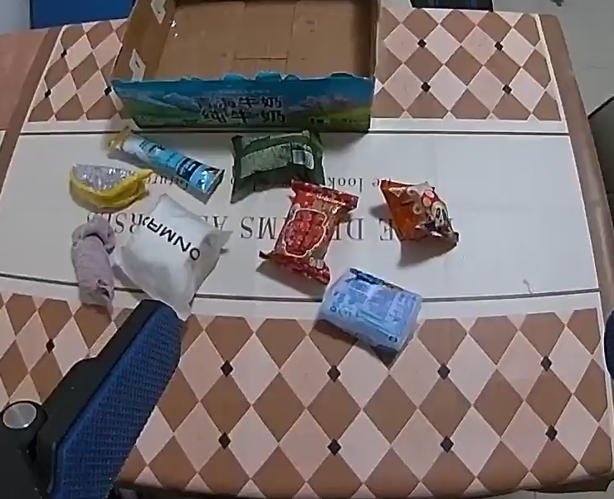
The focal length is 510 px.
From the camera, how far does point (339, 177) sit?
24.36 inches

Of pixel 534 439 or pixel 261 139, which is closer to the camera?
pixel 534 439

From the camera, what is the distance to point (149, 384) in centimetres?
11.0

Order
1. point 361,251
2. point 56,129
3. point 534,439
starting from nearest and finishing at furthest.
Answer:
point 534,439, point 361,251, point 56,129

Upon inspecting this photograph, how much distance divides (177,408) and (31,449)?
495 mm

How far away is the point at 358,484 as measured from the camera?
1.628 ft

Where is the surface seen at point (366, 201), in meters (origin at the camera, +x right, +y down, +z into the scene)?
(0.070, -0.057, 0.605)

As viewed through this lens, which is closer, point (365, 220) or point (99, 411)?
point (99, 411)

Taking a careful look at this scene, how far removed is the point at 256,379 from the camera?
21.44 inches

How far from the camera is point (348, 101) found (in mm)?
577

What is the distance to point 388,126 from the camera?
63.8cm

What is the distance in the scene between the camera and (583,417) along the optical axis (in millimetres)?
491

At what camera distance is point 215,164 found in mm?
641

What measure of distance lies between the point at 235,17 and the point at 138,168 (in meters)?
0.28

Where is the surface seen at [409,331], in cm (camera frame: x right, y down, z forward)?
(10.8, 9.0, 54.1)

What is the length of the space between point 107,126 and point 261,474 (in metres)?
0.50

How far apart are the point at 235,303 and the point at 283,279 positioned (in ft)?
0.20

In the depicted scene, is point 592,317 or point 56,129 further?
point 56,129

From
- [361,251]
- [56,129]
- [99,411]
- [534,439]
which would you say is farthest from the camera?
[56,129]

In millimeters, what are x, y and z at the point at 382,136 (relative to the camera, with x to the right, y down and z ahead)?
(96, -143, 634)

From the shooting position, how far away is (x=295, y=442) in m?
0.52

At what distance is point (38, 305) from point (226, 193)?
0.29m

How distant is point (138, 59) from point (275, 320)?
38.9 centimetres
